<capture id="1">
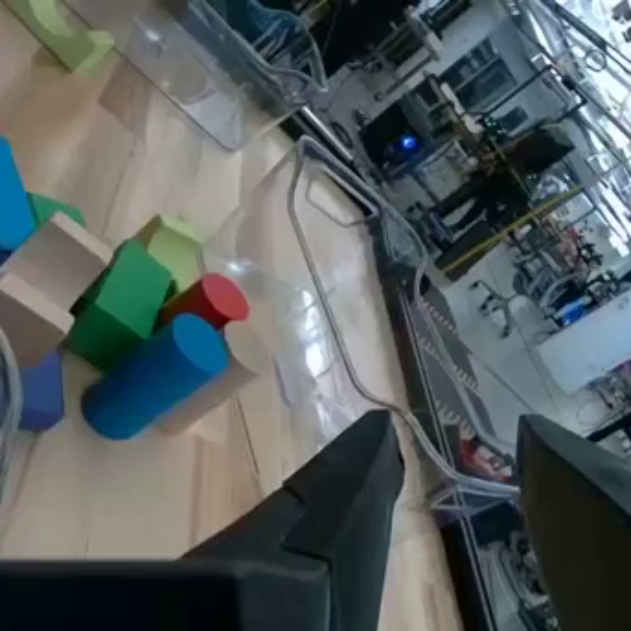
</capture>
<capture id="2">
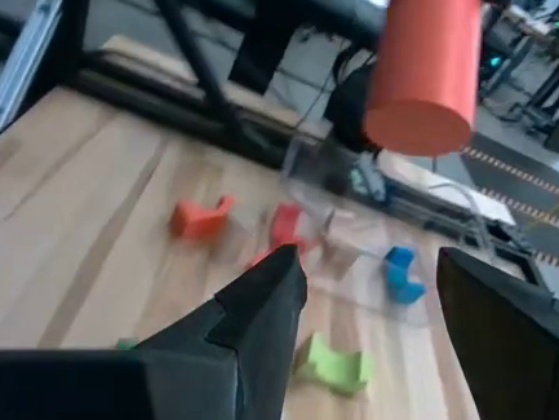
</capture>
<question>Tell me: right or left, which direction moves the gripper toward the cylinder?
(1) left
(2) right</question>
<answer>(2)</answer>
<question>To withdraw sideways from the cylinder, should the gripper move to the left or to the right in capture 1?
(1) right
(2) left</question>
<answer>(1)</answer>
